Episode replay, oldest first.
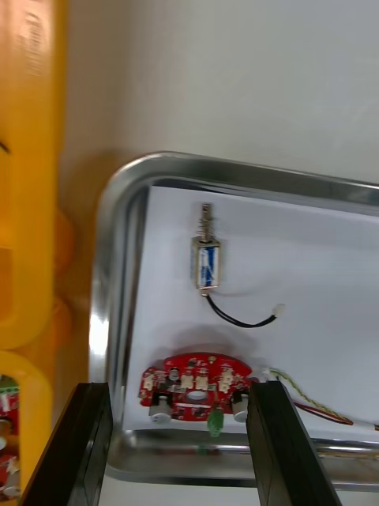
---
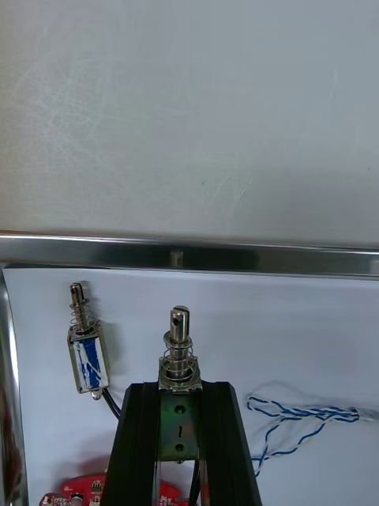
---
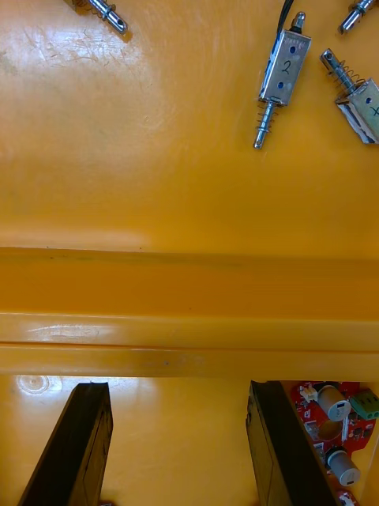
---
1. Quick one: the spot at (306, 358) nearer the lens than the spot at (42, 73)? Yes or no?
Yes
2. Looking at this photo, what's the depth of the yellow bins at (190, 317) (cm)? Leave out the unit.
12.8
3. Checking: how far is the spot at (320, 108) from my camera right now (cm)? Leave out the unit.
16.3
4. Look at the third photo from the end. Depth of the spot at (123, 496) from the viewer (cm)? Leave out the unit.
30.2
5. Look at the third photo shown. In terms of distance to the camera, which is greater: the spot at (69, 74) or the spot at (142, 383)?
spot at (142, 383)
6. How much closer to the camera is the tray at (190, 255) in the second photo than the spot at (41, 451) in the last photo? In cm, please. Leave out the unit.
8.3
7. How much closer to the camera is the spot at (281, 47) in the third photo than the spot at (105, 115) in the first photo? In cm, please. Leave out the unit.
2.9
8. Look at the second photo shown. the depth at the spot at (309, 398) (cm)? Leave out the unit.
17.4
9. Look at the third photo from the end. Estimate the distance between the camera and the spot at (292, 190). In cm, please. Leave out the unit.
16.0
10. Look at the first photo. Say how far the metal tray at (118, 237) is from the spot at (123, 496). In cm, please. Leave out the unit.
28.4
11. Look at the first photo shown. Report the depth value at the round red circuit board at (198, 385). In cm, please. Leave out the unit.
22.8
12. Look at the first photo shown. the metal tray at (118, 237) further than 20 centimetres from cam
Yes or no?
No
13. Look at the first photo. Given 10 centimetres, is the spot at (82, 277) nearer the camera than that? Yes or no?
No
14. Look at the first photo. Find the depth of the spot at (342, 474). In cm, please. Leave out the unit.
26.6
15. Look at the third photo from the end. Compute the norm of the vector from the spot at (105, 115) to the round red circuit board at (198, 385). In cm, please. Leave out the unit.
19.1
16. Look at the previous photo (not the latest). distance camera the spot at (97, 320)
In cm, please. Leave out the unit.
15.3
